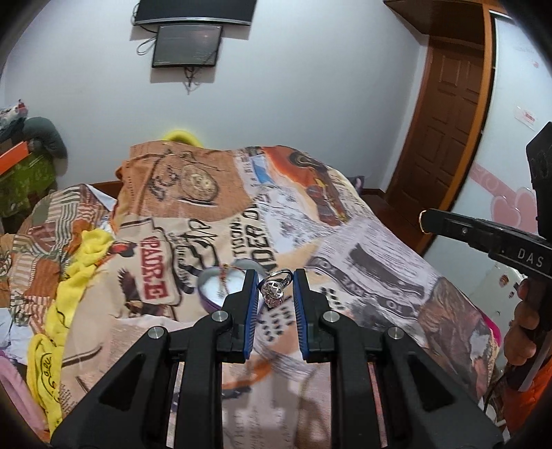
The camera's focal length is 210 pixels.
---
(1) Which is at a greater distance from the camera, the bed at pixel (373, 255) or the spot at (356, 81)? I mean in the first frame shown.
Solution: the spot at (356, 81)
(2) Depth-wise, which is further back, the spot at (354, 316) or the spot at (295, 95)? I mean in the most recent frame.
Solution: the spot at (295, 95)
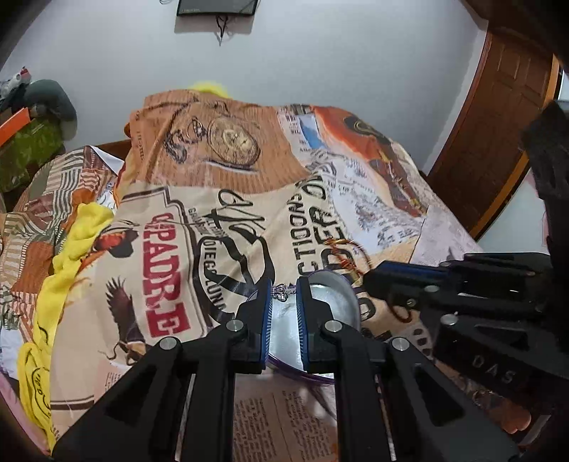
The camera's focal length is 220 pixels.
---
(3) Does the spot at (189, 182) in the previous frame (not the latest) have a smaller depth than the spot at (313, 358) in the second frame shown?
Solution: no
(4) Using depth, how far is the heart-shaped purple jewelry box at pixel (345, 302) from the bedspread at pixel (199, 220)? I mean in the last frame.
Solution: 20.4 cm
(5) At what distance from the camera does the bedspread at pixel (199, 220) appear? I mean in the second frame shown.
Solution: 27.3 cm
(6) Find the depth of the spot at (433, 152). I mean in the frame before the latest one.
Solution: 148.6 cm
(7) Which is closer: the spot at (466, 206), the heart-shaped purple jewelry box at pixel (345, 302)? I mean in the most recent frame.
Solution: the heart-shaped purple jewelry box at pixel (345, 302)
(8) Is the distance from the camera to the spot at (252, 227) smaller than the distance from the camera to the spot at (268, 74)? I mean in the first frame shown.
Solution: yes
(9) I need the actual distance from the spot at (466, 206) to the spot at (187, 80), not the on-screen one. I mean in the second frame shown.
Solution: 224.1 cm
